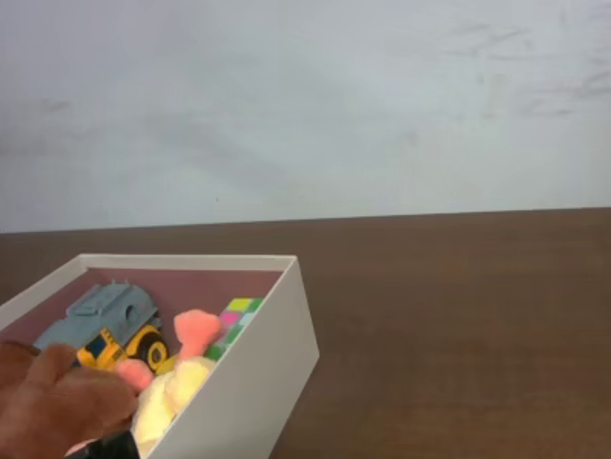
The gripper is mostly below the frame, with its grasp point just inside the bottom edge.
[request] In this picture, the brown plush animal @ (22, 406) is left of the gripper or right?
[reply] left
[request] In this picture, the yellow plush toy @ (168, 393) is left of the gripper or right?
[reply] left
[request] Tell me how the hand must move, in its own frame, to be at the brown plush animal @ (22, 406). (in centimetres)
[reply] left by 19.8; down by 10.8; forward by 14.4
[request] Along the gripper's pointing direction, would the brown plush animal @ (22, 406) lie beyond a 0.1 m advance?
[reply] yes
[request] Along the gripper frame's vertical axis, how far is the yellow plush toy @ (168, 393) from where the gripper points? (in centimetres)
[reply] down by 10.3
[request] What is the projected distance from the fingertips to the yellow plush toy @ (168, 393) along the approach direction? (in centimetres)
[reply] 15.0
